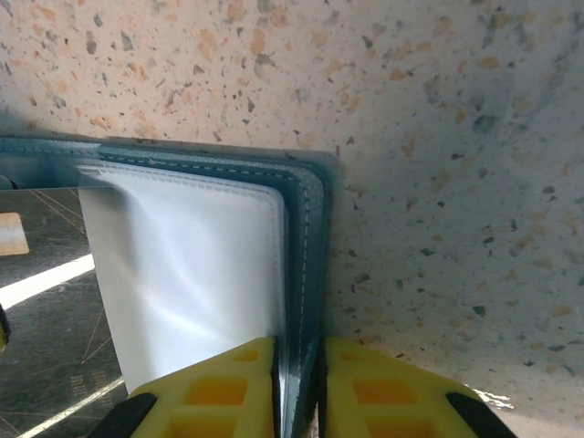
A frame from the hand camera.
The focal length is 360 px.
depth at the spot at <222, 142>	8.0 cm
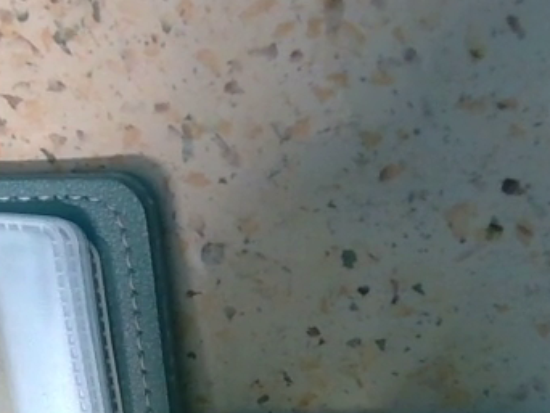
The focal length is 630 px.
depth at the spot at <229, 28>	7.4 cm
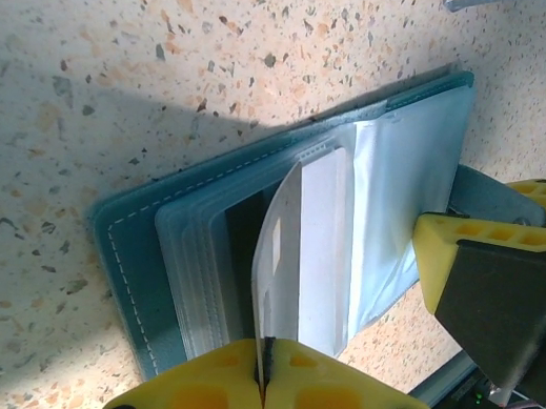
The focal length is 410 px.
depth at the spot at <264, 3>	9.7 cm
